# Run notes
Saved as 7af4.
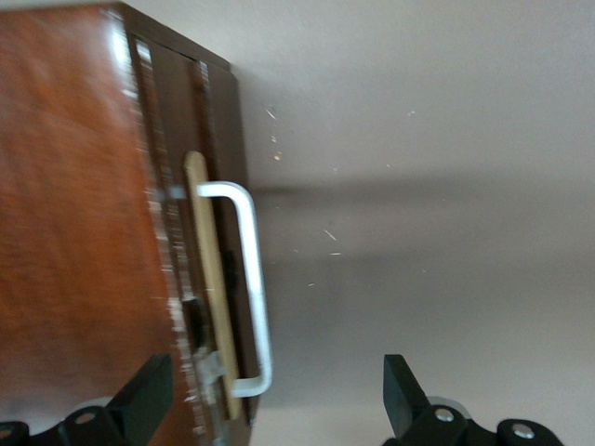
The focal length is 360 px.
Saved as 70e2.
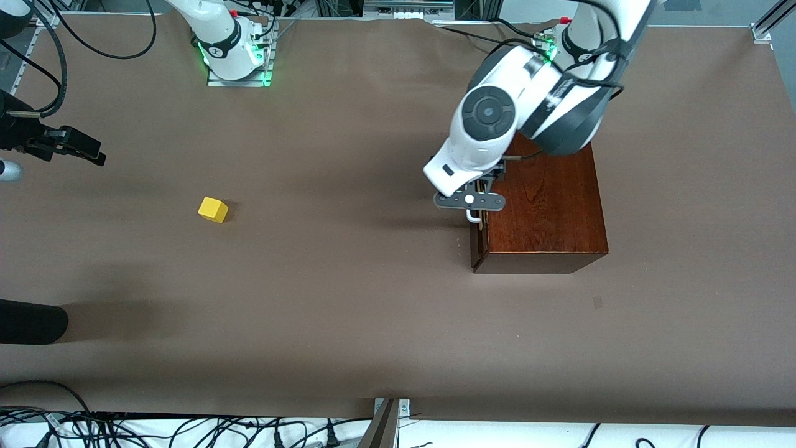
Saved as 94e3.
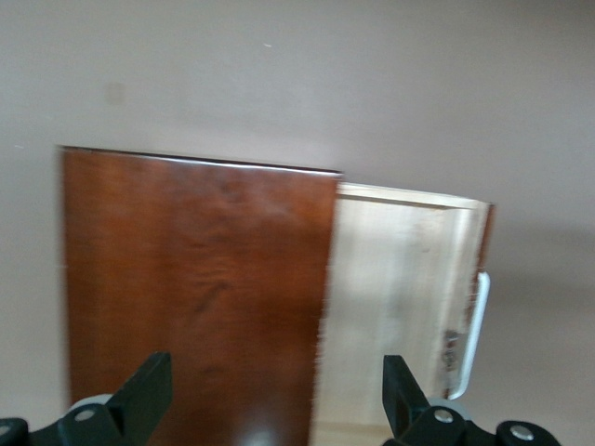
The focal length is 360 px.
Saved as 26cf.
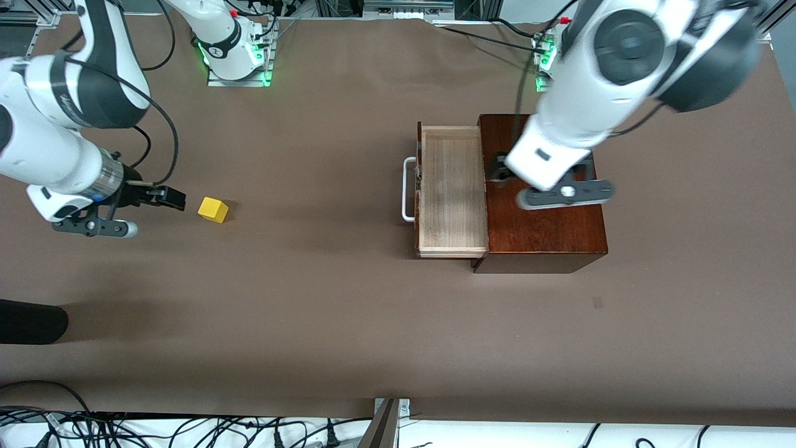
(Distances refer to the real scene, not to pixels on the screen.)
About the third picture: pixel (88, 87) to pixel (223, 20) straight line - 21.6 cm
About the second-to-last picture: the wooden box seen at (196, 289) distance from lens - 34.5 cm
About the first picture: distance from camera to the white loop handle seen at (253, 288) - 24.3 cm
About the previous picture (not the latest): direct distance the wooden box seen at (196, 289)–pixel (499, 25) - 52.4 cm
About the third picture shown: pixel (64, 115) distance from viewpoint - 52.1 cm
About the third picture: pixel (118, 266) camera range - 34.2 cm
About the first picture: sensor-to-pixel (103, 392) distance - 21.2 cm
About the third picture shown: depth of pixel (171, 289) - 34.5 cm
